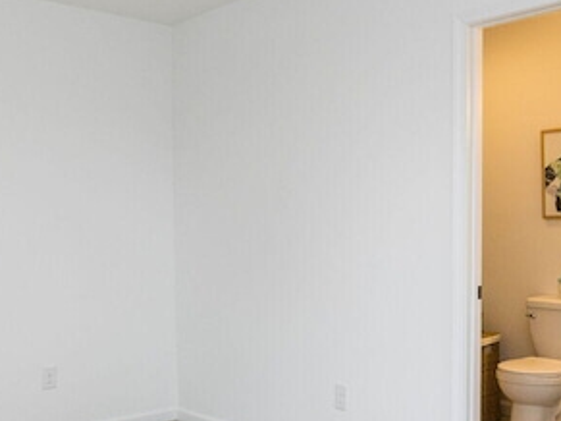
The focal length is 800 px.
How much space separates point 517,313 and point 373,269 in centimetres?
167

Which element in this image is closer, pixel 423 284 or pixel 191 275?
pixel 423 284

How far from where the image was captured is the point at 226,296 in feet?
14.5

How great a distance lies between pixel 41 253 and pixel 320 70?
178cm

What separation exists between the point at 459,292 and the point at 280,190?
1.23 m

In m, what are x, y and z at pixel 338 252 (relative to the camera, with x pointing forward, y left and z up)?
(3.75, -0.27, -0.20)

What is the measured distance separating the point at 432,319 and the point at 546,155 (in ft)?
6.09

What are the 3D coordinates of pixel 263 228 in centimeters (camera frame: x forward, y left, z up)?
(418, 9, -10)

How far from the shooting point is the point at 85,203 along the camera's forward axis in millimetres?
4449

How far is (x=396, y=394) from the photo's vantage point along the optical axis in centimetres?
345

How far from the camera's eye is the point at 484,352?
469 centimetres

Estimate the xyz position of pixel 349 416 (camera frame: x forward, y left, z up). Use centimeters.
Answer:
(367, -32, -95)

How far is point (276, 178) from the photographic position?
410 centimetres

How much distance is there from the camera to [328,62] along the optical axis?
3810mm

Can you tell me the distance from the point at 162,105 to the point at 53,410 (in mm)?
1863

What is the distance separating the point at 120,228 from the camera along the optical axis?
180 inches

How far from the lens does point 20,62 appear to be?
421 cm

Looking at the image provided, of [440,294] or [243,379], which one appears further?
[243,379]

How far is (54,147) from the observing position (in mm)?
4329

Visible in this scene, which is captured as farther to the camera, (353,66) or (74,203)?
(74,203)

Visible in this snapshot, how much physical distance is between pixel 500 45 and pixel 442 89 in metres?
1.91
